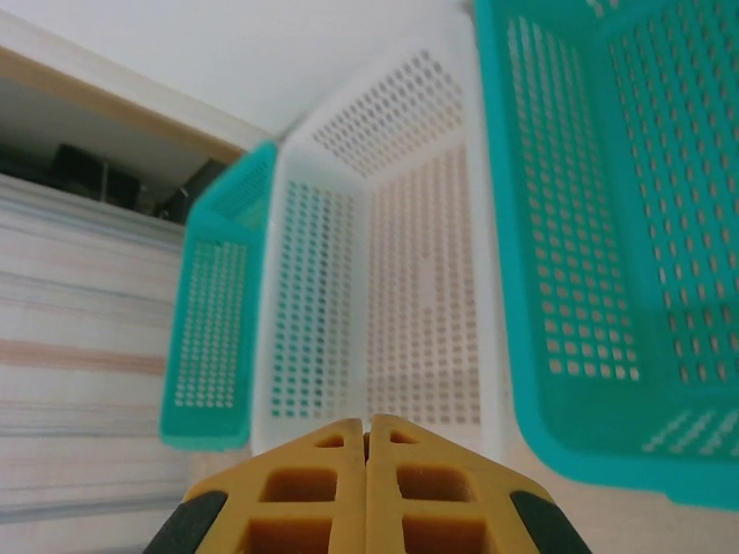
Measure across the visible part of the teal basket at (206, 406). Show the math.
Physical size ≈ 35.6 cm
Edges: (202, 449), (230, 168)
Size in the image = √((230 − 202)² + (449 − 168)²) = 282 px
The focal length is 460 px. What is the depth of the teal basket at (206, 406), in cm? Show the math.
Distance from the camera = focal length × physical size ÷ size in the image = 460 × 35.6 ÷ 282 = 58.1 cm
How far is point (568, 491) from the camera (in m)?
0.301
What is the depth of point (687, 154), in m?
0.287
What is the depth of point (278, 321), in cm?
45.2
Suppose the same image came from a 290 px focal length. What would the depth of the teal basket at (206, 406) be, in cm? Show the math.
Distance from the camera = focal length × physical size ÷ size in the image = 290 × 35.6 ÷ 282 = 36.6 cm
